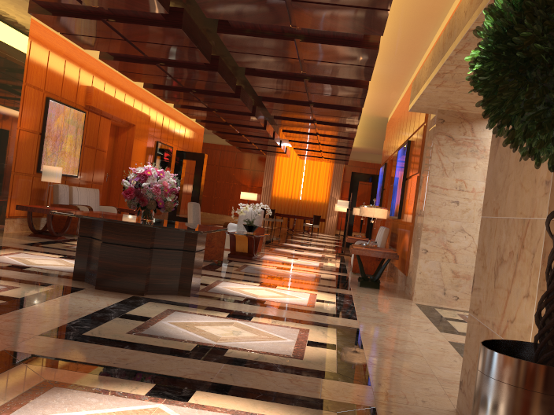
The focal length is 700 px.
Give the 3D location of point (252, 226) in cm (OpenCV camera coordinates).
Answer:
(-48, 37, 1341)

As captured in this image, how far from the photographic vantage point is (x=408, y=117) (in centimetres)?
1399

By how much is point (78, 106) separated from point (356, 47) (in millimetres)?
7831

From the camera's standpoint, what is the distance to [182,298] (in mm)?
7337

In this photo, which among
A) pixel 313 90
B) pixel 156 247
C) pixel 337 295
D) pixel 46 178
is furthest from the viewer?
pixel 313 90

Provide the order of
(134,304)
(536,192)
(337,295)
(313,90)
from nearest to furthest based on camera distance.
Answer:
1. (536,192)
2. (134,304)
3. (337,295)
4. (313,90)

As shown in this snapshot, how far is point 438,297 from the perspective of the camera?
986cm

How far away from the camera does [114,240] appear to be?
23.4 feet

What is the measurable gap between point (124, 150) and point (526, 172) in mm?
16166

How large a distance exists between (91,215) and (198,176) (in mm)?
16184

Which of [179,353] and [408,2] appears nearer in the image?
[179,353]

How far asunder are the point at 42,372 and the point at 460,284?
23.3ft

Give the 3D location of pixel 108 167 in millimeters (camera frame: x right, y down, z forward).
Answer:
(-4466, -1056, 18469)

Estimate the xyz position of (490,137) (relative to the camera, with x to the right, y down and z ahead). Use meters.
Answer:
(2.99, -0.99, 9.81)

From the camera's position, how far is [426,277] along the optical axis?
9.87m

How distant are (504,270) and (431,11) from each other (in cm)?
737

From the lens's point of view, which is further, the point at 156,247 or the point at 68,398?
the point at 156,247

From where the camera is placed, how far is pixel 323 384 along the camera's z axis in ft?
14.7

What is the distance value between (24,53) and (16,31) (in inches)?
19.4

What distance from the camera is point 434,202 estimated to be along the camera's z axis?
987cm

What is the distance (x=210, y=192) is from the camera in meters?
35.1

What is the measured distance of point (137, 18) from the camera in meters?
9.39

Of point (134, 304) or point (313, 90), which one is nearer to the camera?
point (134, 304)
